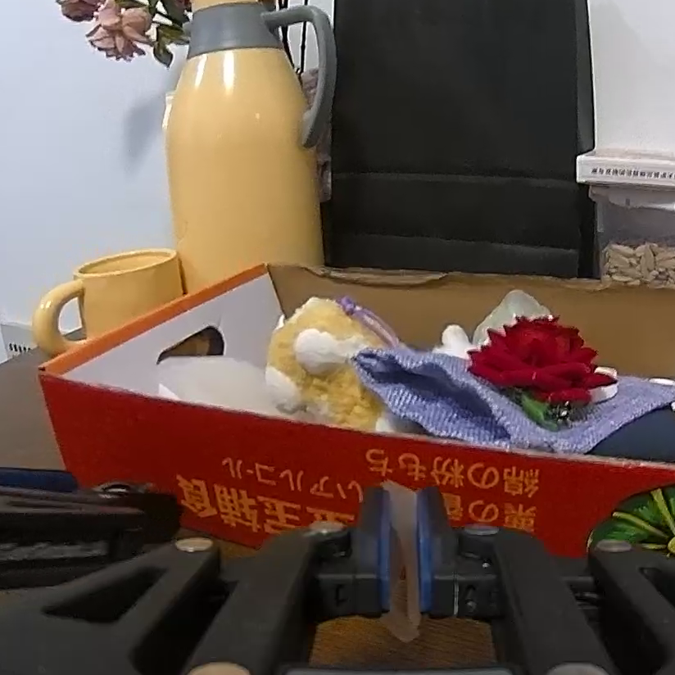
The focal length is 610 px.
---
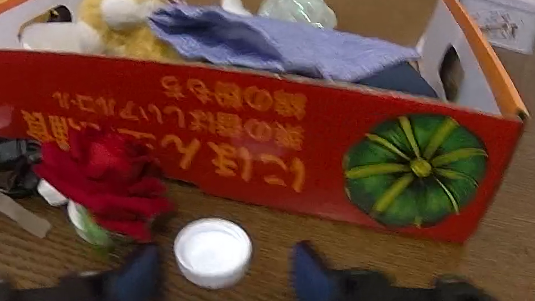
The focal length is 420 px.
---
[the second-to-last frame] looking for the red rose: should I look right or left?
right
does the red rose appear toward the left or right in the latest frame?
left
